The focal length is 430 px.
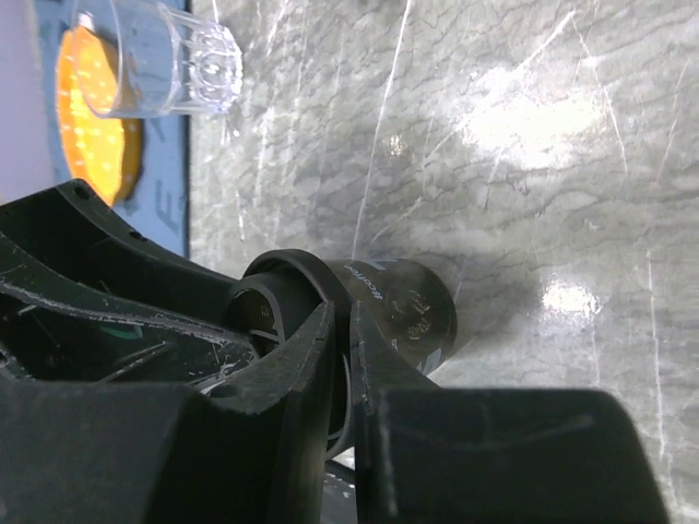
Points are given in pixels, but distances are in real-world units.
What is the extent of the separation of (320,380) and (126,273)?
151 millimetres

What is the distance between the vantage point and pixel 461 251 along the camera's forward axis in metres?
0.225

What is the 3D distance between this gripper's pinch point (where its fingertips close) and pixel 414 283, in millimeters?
71

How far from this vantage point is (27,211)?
0.192 m

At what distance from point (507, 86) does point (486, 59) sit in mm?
17

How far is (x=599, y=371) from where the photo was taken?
19.0 cm

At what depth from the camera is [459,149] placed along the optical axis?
0.216m

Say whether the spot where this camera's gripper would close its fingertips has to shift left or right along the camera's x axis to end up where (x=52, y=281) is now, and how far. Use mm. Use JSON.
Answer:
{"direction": "left", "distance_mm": 113}

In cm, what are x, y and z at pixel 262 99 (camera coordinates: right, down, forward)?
(-6.9, -11.6, 31.0)

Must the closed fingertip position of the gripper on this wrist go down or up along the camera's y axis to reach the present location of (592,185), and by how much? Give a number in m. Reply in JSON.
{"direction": "up", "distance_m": 0.050}

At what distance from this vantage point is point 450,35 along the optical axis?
20.8 cm

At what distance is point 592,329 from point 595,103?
0.315 feet

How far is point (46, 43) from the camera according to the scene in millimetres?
584

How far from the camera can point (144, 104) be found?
0.284m

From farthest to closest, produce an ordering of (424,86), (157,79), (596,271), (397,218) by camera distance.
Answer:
(157,79), (397,218), (424,86), (596,271)

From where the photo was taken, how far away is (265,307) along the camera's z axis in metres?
0.173

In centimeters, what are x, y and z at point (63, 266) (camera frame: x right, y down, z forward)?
(-13.8, 0.4, 19.9)

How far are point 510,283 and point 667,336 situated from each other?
0.218ft

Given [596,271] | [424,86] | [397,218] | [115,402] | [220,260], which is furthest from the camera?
[220,260]

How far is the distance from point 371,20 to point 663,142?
6.26 inches

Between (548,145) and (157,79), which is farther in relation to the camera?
(157,79)

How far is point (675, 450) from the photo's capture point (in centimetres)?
3.0

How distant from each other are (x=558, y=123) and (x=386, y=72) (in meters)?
0.099

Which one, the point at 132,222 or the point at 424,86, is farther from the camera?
the point at 132,222

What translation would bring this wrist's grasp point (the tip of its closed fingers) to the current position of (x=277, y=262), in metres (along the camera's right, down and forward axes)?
(-0.027, -0.017, 0.027)

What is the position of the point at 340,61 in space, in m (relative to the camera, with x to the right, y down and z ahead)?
(-0.011, -0.119, 0.256)

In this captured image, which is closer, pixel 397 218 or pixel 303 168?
pixel 397 218
